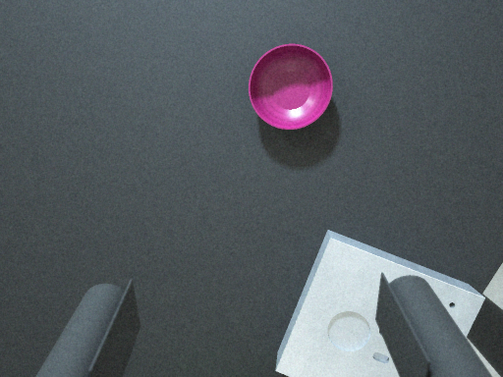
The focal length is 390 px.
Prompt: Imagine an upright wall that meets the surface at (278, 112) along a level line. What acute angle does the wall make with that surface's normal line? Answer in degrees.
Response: 30°

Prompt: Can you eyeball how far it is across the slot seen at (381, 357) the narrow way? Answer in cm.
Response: 0.8 cm

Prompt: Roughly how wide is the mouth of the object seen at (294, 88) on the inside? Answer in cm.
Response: 7.7 cm

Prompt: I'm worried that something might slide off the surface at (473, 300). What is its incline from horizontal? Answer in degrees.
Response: 1°

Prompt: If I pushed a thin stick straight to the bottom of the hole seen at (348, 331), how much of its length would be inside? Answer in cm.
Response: 0.4 cm

